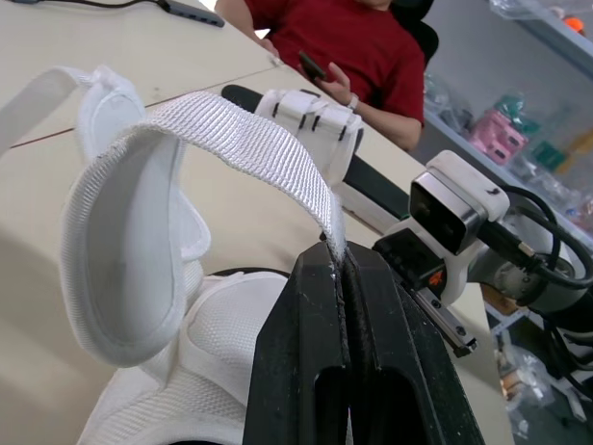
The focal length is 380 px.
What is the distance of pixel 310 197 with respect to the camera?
0.082 m

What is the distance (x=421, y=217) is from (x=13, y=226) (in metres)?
0.218

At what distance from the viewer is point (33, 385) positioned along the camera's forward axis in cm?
14.6

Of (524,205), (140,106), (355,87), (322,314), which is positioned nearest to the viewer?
(322,314)

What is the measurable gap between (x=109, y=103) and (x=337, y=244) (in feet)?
0.317

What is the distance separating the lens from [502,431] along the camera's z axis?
0.270m

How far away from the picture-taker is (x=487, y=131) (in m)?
1.405

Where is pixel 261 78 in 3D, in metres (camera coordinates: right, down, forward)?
(-0.051, -0.210, 0.552)

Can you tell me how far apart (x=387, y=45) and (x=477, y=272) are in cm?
93.5

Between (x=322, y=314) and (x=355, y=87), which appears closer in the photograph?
(x=322, y=314)

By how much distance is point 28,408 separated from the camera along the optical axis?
0.462 feet

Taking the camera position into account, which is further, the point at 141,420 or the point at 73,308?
the point at 141,420

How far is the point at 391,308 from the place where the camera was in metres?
0.066

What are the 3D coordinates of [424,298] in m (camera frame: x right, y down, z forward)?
(0.074, 0.044, 0.217)

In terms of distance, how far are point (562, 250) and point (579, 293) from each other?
0.039 meters

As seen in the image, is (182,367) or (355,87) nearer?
(182,367)

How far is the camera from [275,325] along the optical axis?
0.065 metres

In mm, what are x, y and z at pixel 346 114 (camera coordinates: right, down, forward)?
(48, -105, 367)

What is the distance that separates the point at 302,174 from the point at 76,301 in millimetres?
56

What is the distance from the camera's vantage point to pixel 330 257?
8.1cm

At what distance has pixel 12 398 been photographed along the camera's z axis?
0.141 m

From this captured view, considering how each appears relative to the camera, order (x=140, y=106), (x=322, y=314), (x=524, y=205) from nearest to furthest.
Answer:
(x=322, y=314)
(x=140, y=106)
(x=524, y=205)

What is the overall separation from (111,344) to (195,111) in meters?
0.066
